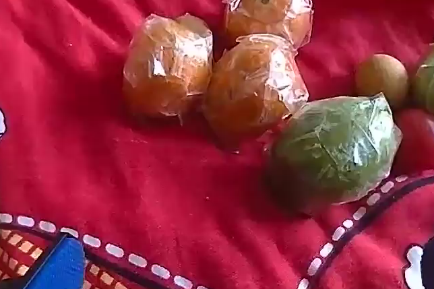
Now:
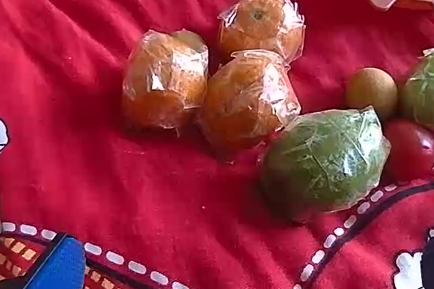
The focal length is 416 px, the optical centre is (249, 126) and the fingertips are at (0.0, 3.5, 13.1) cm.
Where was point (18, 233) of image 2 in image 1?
[15, 224]
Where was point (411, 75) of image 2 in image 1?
[423, 62]
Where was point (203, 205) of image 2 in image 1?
[208, 196]
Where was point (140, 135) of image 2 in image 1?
[142, 124]
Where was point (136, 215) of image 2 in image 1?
[138, 207]
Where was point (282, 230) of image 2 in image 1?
[289, 223]
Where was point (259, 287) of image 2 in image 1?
[264, 281]
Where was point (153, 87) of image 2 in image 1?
[155, 72]
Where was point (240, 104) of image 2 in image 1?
[245, 90]
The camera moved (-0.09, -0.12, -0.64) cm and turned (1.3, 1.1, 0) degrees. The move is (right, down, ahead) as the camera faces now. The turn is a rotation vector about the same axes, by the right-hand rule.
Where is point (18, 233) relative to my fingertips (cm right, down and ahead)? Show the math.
Match in image 1: (15, 224)
Lens distortion: large, but it mostly cancels out here
Corrected for the turn = (15, 224) rotated by (-1.3, -1.1, 0) degrees = (3, 235)
Shift in x = 3 - 18 = -15 px
Pixels from centre = 3 - 249 = -246 px
Depth = (focal length * move right - pixels from centre * move ahead) / shift = (416 * (-0.09) - (-246) * (-0.64)) / (-15) = (-37.44 - 157.44) / (-15) = -194.88 / (-15) = 13.0 cm
Right of the camera: about -8.4 cm
Down from the camera: about 3.8 cm
From the fingertips = (right, down, depth) - fingertips = (-8.4, 3.8, 13.0) - (0.0, 3.5, 13.1) = (-8.4, 0.3, -0.1) cm
Between the fingers? no
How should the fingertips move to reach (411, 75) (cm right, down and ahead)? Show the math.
Match in image 1: (423, 62)
Lens distortion: too large to triangulate
Estimated depth: about 18.7 cm
Right of the camera: about 7.7 cm
Down from the camera: about -2.5 cm
From the fingertips = (right, down, depth) - fingertips = (7.7, -2.5, 18.7) - (0.0, 3.5, 13.1) = (7.7, -6.0, 5.6) cm
Between the fingers? no
